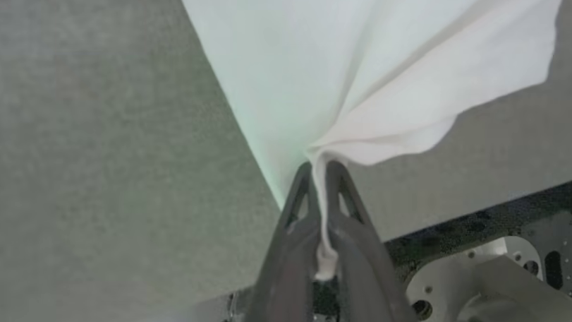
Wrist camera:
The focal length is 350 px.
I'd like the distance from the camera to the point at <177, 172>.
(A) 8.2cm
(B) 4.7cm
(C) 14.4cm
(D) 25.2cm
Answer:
C
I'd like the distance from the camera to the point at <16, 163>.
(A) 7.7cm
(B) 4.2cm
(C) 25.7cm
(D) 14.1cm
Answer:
D
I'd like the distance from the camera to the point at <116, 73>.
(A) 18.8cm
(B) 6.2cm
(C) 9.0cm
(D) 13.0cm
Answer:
D
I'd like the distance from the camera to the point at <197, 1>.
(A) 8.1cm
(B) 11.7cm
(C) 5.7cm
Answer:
B
